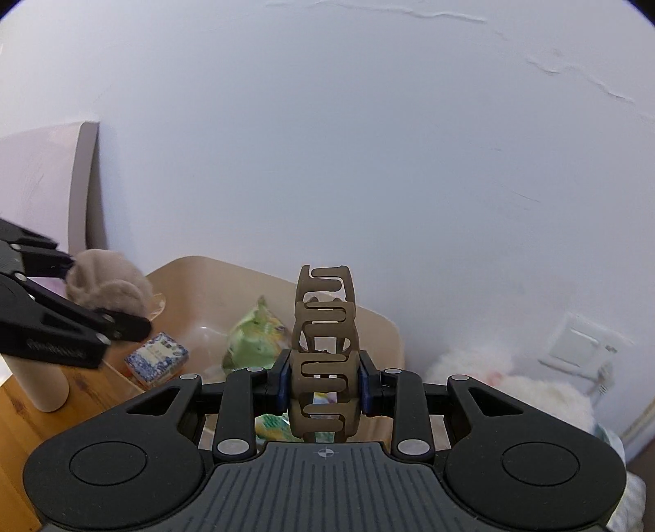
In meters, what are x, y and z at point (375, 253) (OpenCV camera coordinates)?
(0.071, -0.036, 0.365)

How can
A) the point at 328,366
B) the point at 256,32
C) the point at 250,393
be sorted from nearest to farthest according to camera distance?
the point at 250,393, the point at 328,366, the point at 256,32

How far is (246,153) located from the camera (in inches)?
13.06

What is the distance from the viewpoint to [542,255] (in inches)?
11.23

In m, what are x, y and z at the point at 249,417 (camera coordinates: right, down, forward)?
(-0.016, 0.033, 0.068)

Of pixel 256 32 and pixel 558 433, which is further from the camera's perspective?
pixel 256 32

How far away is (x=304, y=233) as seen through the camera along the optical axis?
37.1 cm

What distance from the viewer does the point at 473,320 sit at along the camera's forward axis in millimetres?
347

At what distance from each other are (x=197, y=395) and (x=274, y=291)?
0.993 feet

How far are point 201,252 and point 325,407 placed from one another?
14.82 inches

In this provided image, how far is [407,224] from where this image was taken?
338mm

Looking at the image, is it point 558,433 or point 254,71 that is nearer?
point 558,433

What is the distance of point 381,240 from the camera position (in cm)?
35.6

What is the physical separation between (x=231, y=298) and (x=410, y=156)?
283 mm

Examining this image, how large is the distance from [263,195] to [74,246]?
40.9 cm

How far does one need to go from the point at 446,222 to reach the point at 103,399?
1.599ft

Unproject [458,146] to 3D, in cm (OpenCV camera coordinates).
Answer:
(15.2, -14.6, 28.0)

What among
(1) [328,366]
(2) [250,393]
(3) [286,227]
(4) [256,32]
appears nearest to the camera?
(2) [250,393]

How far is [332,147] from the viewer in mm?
311

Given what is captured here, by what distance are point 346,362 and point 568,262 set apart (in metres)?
0.339

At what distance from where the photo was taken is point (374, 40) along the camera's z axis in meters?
0.236

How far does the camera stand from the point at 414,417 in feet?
0.220
